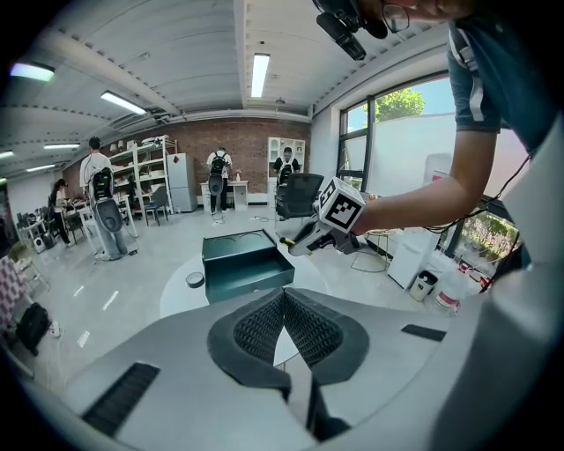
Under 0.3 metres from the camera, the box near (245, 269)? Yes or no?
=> No.
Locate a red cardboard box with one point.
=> Not found.
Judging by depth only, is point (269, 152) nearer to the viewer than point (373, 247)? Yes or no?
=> No.
